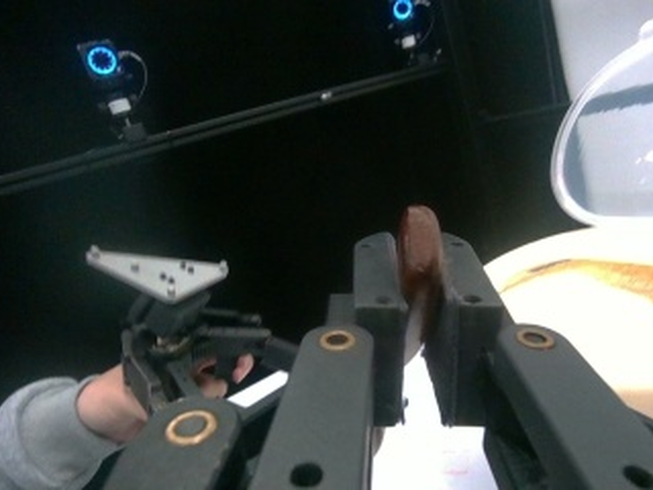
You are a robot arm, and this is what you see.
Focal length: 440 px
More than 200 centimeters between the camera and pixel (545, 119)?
No
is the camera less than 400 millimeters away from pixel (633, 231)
Yes
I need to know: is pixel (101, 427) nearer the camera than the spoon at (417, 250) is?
No
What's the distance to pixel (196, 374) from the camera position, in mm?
360 millimeters
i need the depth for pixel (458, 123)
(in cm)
152.1 centimeters
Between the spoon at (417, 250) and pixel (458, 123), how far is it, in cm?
155.8 centimeters
